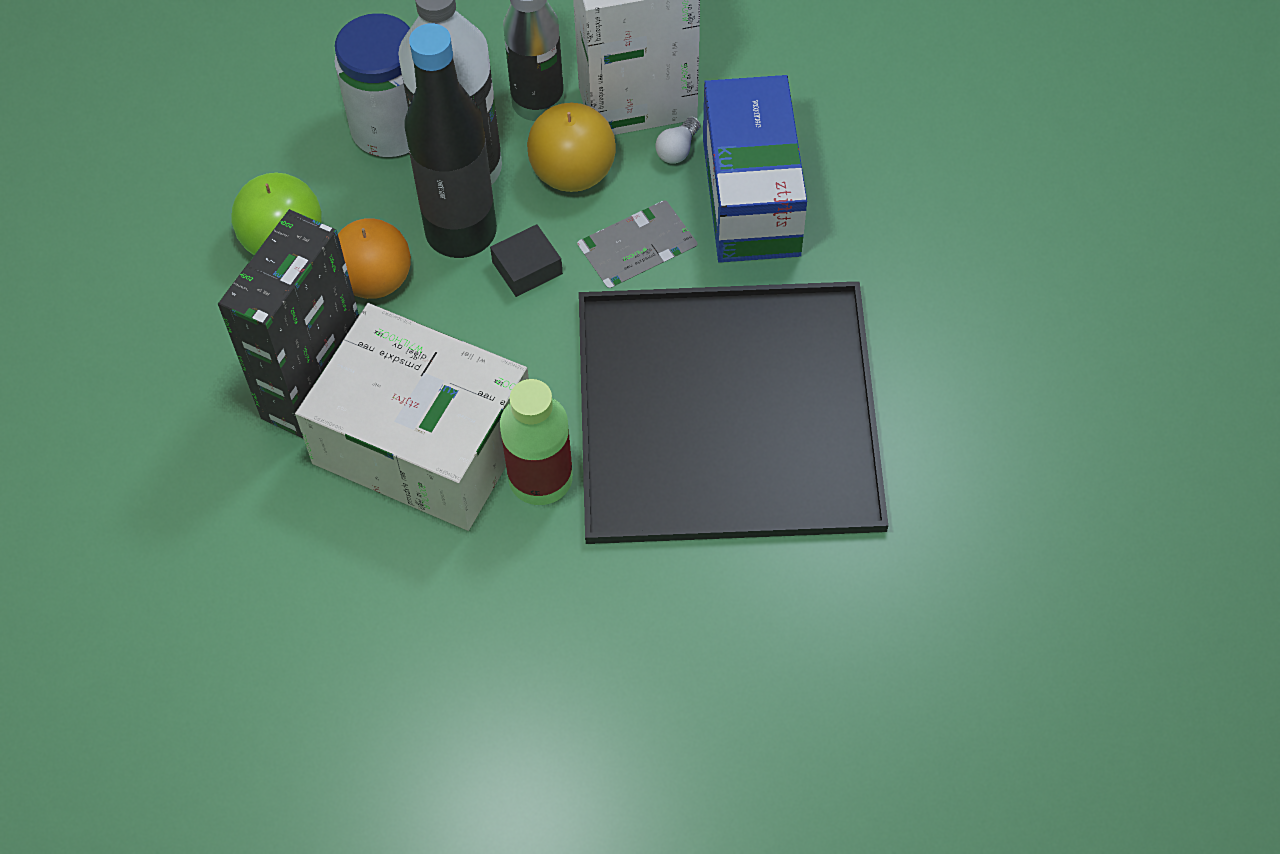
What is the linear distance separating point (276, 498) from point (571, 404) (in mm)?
238

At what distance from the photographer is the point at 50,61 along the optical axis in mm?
1630

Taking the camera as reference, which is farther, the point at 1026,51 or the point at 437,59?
the point at 1026,51

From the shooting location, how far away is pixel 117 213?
1.55 meters

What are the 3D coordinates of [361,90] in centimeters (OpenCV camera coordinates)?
(-22.5, -27.2, 149.3)

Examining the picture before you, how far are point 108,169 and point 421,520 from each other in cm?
44.2

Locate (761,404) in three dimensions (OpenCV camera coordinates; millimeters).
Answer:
(95, -18, 1442)

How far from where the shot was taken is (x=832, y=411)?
1.44 metres

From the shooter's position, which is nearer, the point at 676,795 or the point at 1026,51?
the point at 676,795

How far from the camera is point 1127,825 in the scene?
127.4 cm

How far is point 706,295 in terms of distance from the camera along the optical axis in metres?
1.49

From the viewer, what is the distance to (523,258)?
4.892ft

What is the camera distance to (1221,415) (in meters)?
1.44

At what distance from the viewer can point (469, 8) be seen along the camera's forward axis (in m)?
1.66

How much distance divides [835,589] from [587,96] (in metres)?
0.48

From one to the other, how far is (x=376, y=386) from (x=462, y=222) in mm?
182

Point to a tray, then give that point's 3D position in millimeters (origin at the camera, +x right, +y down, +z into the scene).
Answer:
(728, 414), at (69, -10, 1438)

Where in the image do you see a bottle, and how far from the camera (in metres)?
[448, 151], 1.399 metres

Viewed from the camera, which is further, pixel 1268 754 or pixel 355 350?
pixel 355 350
